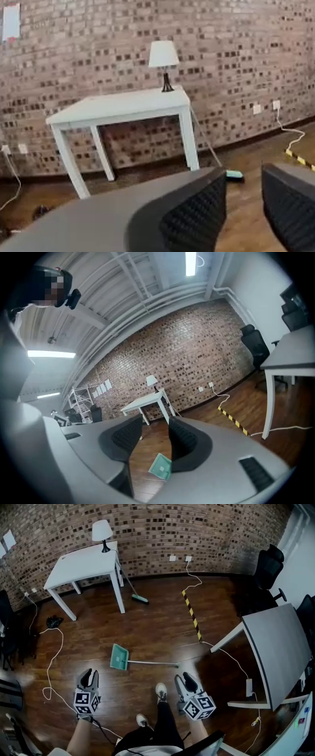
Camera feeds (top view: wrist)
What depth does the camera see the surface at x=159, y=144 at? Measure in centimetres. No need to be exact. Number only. 165
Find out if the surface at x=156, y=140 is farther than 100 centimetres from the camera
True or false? true
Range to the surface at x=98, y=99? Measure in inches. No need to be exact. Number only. 54
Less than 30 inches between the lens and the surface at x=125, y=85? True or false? false
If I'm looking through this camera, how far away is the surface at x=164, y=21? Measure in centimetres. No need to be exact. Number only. 129
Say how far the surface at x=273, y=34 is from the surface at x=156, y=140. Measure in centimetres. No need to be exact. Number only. 153
